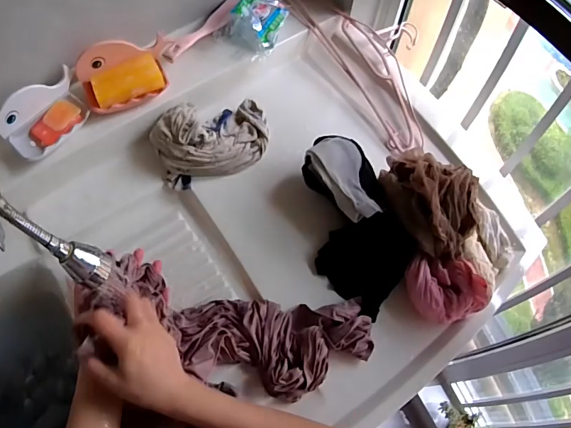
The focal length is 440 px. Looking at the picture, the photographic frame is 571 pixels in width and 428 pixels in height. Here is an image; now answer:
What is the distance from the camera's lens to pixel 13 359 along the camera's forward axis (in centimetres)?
59.1

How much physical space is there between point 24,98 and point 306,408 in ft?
1.926

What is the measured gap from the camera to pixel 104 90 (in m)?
0.587

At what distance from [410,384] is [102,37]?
67.2 centimetres

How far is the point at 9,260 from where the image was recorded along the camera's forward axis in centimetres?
56.5

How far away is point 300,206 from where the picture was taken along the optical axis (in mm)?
643

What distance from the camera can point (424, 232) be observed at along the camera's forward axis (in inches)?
22.62

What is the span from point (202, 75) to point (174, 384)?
47.5cm

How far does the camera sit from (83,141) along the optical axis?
23.37 inches

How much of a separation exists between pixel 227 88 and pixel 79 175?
0.902 feet

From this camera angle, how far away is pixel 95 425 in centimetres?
41.4

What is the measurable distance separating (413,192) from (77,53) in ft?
1.721

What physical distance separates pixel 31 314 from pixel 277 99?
0.539 meters

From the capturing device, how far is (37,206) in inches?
23.01

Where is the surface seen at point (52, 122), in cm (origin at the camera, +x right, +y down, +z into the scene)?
(-34.1, -13.6, 56.9)

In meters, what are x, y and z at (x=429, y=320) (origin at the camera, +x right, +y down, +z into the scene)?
(0.213, 0.146, 0.584)

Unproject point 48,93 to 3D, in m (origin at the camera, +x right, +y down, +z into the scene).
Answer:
(-0.349, -0.184, 0.569)

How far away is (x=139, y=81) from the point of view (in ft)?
1.958
